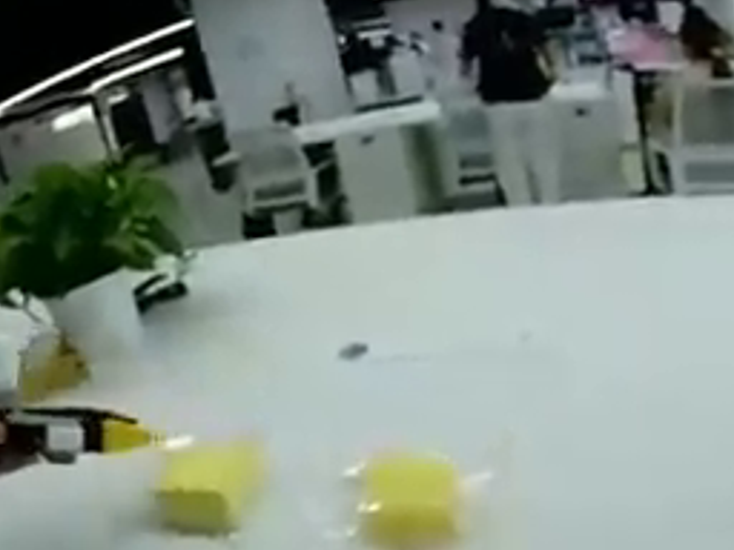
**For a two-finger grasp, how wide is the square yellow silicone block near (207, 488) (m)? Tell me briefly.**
My estimate is 0.091m.

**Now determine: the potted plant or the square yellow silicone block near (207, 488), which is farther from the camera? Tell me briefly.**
That would be the potted plant.

